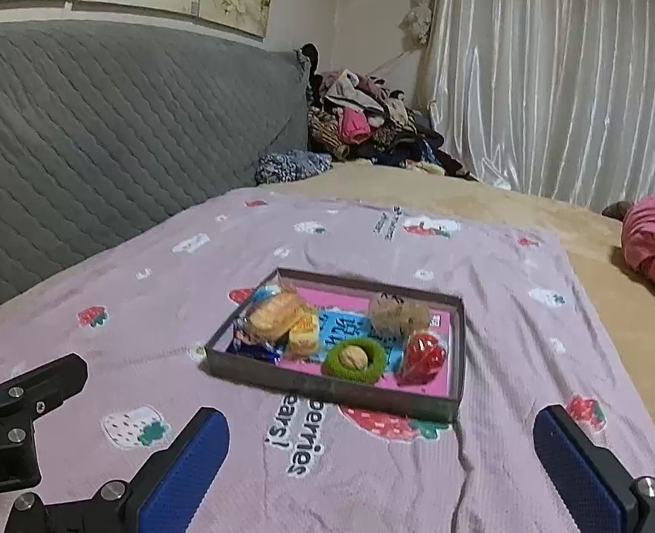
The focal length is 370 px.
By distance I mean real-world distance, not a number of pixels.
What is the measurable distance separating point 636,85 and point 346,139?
2314mm

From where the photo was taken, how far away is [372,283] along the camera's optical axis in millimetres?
580

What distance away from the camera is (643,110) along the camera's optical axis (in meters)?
1.872

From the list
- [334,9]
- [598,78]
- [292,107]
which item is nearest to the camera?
[292,107]

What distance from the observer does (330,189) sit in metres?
1.280

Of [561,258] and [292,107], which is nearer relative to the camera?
[561,258]

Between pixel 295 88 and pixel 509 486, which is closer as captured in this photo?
pixel 509 486

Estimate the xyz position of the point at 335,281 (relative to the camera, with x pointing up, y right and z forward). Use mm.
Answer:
(-25, 12, 596)

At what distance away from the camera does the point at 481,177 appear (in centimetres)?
231.9

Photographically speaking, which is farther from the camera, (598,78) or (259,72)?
(598,78)

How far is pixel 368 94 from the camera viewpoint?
6.730ft

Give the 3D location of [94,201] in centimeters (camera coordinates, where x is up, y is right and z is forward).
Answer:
(16.6, -56.2, 74.6)

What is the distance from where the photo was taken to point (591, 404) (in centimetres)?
33.8

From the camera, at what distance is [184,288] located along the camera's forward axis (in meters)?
0.597

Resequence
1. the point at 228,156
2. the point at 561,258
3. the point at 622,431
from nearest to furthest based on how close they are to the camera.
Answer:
the point at 622,431 < the point at 561,258 < the point at 228,156

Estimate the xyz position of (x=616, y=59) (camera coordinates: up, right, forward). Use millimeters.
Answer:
(1654, 2044, 1805)

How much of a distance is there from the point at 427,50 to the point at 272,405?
8.993 feet

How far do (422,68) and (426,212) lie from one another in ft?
6.606

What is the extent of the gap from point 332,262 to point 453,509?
49.0 centimetres

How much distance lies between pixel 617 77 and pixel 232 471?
10.371ft

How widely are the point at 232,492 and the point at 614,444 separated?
40.2 cm

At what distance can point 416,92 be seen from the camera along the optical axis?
251.6 cm

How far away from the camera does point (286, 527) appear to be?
0.237 metres
